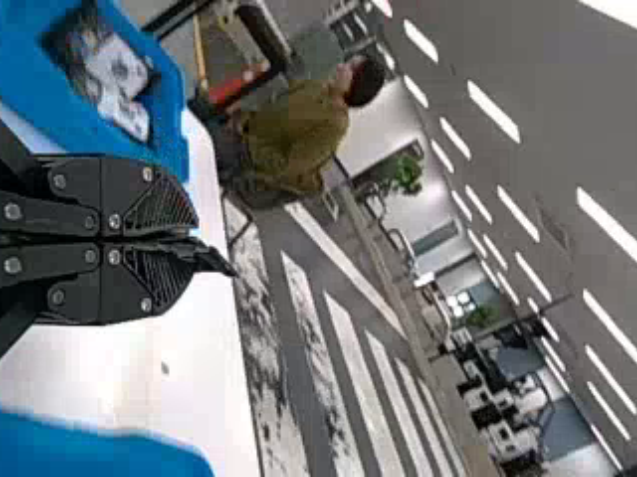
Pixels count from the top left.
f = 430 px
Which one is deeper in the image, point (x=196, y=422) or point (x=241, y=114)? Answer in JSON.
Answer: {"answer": "point (x=241, y=114)"}
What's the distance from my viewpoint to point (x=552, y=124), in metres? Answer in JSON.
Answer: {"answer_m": 4.16}
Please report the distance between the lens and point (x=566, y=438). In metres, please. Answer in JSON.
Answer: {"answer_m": 8.51}
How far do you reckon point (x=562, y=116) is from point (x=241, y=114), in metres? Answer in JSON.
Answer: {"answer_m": 3.32}
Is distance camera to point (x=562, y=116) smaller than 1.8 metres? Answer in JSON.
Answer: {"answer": false}
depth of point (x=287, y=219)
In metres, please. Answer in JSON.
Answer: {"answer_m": 4.30}
